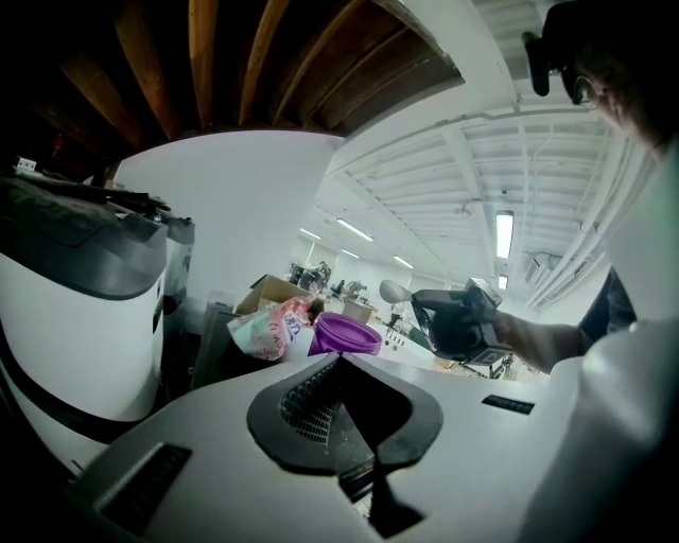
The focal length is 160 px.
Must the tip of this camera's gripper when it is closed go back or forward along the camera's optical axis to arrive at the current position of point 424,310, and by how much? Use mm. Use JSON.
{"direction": "forward", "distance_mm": 133}

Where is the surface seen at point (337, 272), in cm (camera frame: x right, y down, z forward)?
(0.5, -3.7, 526.1)

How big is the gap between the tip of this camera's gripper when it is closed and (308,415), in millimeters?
53

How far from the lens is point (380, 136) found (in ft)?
3.727

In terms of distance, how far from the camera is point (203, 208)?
37.16 inches

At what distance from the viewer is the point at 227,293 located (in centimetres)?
104.3

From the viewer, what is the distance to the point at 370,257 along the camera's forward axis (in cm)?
516.4

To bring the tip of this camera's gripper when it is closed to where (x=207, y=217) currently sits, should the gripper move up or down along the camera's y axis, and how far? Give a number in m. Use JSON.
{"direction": "up", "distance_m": 0.471}

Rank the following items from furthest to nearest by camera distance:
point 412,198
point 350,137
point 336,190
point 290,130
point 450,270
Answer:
point 450,270 > point 336,190 > point 412,198 > point 350,137 > point 290,130

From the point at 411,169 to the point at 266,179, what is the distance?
1631 mm

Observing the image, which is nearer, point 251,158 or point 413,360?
point 251,158

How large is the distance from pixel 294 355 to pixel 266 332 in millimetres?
128

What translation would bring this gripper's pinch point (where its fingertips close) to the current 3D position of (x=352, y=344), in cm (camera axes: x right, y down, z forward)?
(2.2, 8.6, 18.9)

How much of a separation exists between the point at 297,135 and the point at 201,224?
3.785 feet

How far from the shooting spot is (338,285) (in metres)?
5.077

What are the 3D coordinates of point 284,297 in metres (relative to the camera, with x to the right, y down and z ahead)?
(-0.384, 0.178, 1.128)

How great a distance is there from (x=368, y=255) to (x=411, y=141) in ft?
13.498

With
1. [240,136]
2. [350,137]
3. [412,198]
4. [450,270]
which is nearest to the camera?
[240,136]

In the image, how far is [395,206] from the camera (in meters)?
2.642

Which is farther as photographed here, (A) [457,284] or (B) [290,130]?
(A) [457,284]

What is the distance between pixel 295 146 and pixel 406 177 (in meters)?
1.428

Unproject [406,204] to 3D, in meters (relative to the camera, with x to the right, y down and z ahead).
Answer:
(1.145, -1.147, 2.419)

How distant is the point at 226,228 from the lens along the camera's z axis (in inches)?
42.92

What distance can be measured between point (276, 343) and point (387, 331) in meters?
3.197

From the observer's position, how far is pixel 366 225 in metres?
3.933

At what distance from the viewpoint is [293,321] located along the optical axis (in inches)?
17.97
